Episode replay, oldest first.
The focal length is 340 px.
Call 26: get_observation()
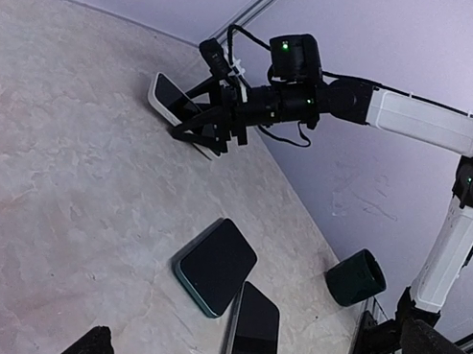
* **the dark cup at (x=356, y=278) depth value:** 55 centimetres.
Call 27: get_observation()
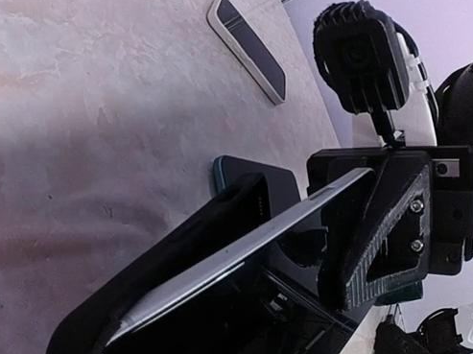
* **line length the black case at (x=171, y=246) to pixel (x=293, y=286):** 4 centimetres.
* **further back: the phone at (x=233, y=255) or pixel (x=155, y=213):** Pixel (x=155, y=213).
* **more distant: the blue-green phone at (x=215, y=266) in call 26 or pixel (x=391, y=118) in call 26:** Pixel (x=391, y=118) in call 26.
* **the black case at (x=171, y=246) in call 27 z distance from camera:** 9 centimetres.
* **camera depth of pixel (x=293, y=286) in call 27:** 9 centimetres.
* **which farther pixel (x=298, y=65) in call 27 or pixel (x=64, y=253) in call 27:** Pixel (x=298, y=65) in call 27.
